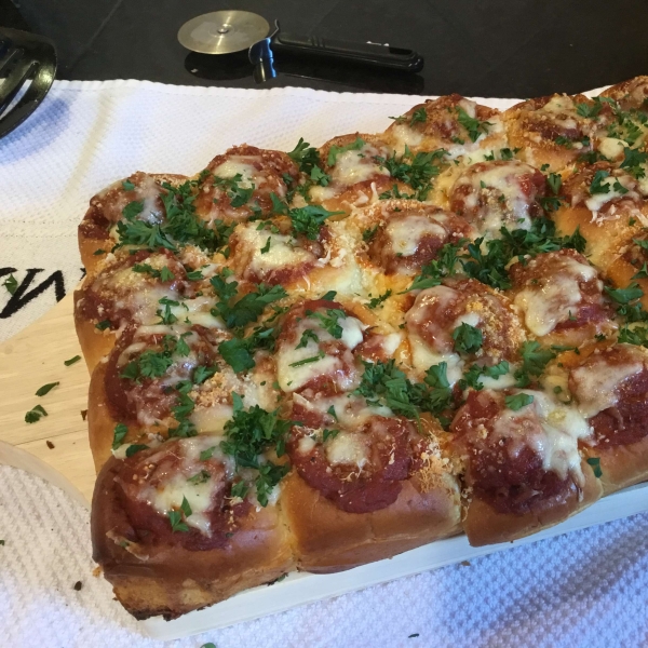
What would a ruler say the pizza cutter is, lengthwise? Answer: approx. 19.0 cm
